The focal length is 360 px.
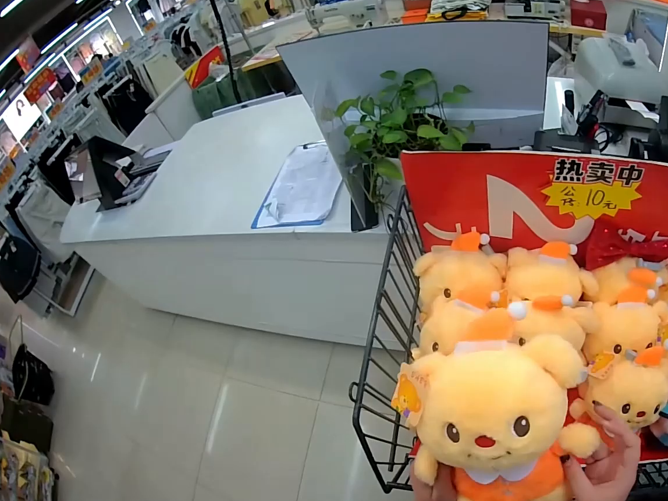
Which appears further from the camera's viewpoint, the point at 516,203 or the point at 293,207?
the point at 293,207

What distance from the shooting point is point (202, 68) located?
274.9cm

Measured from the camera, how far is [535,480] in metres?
0.24

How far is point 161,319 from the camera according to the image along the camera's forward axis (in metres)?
2.06

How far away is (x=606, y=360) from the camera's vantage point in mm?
406

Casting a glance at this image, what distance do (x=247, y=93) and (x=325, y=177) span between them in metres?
2.13

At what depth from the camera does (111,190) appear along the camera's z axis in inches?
54.46

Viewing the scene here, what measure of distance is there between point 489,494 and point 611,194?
0.42 meters

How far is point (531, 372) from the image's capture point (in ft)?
0.77

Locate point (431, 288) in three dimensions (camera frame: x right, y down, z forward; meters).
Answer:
(0.162, 0.064, 0.581)

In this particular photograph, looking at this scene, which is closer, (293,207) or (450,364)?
(450,364)

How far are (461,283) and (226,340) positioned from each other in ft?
4.98

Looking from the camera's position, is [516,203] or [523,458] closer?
[523,458]

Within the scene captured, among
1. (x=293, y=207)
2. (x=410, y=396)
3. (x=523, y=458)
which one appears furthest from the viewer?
(x=293, y=207)

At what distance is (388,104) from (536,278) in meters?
0.43

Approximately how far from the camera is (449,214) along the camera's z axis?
55.6 cm

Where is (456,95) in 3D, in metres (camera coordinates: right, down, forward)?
(0.213, -0.301, 0.610)

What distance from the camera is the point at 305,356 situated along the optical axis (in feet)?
4.97

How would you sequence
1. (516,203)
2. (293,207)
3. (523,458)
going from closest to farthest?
(523,458), (516,203), (293,207)

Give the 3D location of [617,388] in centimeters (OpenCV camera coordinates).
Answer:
(39.6, 19.5, 36.4)

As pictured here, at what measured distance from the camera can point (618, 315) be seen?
42.0cm

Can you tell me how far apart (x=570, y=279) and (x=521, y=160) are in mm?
212

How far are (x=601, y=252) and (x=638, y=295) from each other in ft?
0.32
